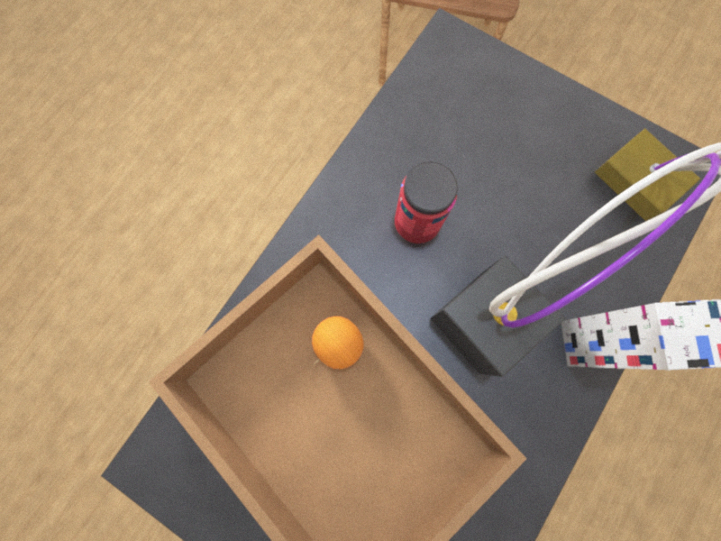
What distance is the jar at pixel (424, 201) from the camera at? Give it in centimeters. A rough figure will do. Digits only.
53
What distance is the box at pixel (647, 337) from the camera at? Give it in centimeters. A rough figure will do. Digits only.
45
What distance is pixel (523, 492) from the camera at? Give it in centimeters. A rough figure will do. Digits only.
60
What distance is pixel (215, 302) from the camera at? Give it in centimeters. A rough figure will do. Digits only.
159
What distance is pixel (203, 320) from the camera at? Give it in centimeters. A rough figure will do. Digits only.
158
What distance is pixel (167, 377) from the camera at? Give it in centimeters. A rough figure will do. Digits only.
56
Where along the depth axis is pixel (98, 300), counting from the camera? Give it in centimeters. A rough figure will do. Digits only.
160
